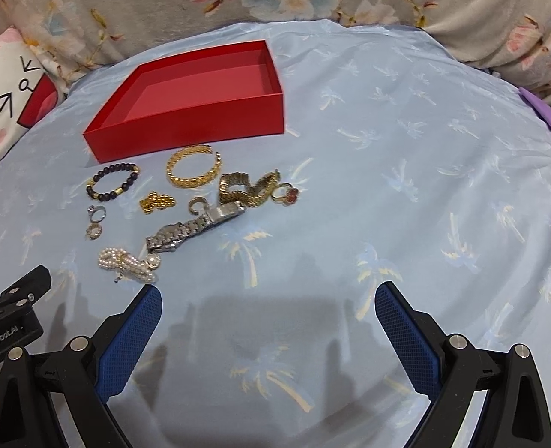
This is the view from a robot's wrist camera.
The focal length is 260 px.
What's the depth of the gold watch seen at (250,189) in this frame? approx. 0.224 m
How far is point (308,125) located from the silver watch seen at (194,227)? approx. 0.179 m
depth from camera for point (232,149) approx. 0.274 m
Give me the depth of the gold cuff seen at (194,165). approx. 0.262 m
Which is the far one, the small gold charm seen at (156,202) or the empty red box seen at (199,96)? the empty red box
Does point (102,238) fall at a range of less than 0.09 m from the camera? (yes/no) no
